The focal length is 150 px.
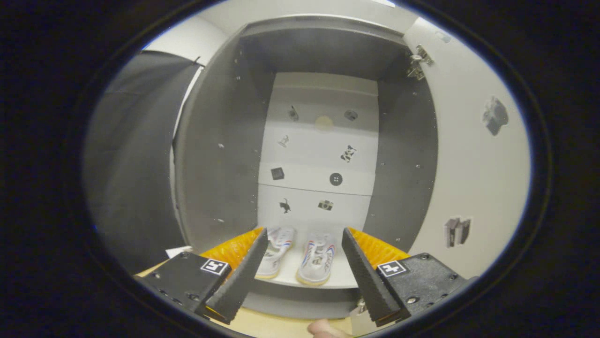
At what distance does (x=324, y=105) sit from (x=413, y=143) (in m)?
0.285

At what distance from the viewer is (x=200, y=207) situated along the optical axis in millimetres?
192

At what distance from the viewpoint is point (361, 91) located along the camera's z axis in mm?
387

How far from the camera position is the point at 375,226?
1.062 ft

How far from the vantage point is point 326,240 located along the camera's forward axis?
0.342m

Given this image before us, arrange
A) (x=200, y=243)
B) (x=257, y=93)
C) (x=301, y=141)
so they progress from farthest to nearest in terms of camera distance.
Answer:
(x=301, y=141) > (x=257, y=93) > (x=200, y=243)

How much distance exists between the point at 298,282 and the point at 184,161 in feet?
0.960

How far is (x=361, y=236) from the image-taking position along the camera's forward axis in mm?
128

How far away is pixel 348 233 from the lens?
0.465 feet

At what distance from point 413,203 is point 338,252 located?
24.5cm

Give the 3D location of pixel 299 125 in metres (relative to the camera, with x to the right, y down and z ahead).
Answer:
(-0.014, -0.158, 0.409)

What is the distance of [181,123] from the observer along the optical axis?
0.442 feet

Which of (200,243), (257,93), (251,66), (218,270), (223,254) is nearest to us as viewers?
(218,270)

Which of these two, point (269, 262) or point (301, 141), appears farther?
point (301, 141)

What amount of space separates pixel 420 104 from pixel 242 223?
1.538 feet

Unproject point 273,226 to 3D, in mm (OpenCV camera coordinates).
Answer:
(-91, 173, 427)

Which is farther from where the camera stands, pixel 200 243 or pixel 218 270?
pixel 200 243

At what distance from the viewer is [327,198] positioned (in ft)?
1.336

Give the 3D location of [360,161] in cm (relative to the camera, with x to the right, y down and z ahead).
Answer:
(15.2, -4.1, 39.5)

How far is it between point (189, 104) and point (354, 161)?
15.32 inches

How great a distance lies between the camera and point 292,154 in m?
0.412

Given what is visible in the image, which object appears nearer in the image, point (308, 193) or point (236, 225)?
point (236, 225)

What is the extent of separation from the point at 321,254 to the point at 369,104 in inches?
18.55
